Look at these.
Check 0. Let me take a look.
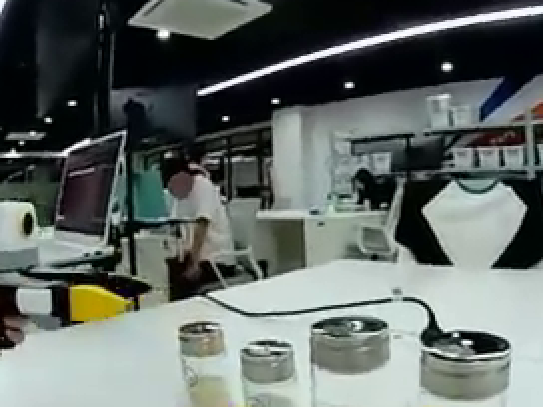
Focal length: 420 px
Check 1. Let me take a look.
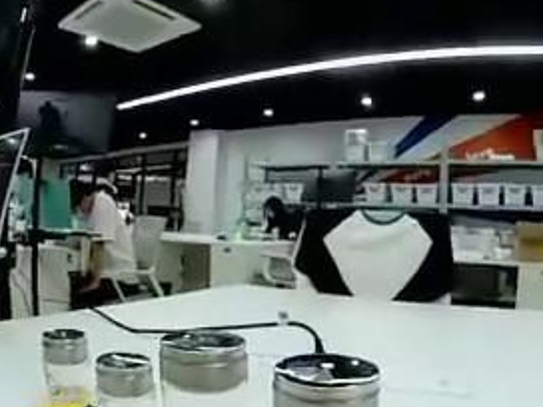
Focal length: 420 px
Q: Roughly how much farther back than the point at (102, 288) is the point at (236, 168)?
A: 11.6ft
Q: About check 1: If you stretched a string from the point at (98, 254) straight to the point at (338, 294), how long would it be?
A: 5.5ft
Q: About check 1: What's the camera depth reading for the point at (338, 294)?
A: 3.9ft
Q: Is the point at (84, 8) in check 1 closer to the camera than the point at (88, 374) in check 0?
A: No
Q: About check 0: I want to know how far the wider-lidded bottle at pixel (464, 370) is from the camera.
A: 0.6ft
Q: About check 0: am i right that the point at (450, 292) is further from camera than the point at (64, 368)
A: Yes
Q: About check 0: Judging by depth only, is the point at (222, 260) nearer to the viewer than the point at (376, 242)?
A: Yes
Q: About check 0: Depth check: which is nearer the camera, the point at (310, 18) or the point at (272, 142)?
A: The point at (310, 18)
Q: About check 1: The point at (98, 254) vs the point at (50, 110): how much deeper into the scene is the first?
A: 1.3ft
